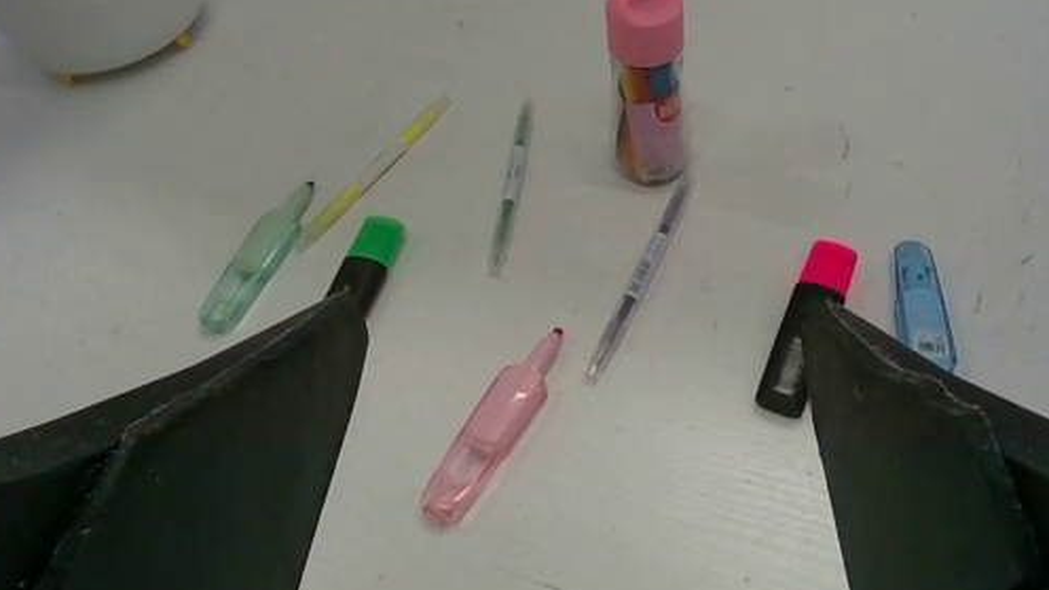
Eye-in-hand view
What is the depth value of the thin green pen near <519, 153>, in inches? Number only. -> 21.4
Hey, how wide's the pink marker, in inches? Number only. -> 1.1
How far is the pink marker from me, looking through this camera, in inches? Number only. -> 16.3
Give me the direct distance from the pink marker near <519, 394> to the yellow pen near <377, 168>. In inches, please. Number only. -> 8.3
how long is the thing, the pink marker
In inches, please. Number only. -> 4.5
